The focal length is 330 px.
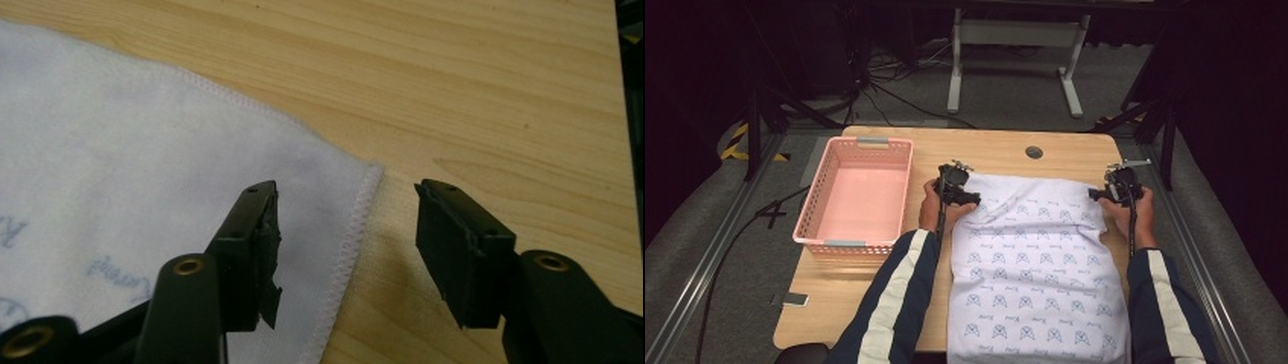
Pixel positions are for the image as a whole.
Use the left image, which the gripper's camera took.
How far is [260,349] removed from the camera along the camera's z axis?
9.1 centimetres

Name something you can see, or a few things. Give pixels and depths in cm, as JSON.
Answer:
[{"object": "hem", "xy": [352, 245], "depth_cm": 12.0}]

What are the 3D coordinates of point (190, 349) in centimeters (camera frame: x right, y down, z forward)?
(-1.9, 2.4, 4.7)

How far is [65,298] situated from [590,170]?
0.207m

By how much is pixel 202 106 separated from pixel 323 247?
7.7 centimetres

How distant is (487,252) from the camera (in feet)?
0.219

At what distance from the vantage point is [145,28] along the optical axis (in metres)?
0.157

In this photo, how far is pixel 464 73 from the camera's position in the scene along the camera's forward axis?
15.5 cm

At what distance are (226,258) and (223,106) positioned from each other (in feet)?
0.288

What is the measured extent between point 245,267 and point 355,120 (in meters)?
0.091

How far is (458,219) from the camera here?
0.074 metres

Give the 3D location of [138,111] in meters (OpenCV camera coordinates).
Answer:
(-0.077, -0.030, 0.138)

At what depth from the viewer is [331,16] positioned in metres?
0.165

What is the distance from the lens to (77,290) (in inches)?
4.43

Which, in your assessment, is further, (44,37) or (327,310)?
(44,37)

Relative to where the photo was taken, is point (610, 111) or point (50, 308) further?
point (610, 111)

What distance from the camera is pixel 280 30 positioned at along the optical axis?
0.159m

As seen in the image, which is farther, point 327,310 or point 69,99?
point 69,99
